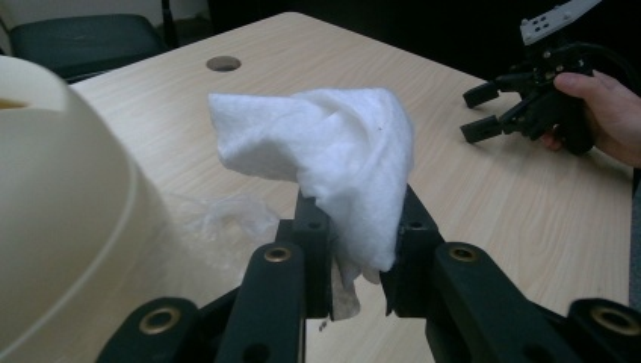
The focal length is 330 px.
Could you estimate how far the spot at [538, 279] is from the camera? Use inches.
10.5 in.
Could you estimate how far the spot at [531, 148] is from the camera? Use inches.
15.5 in.
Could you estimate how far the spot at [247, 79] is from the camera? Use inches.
17.9 in.
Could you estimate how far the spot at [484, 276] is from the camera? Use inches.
2.5 in.
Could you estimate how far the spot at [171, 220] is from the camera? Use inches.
10.7 in.
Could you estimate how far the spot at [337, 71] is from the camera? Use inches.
19.2 in.
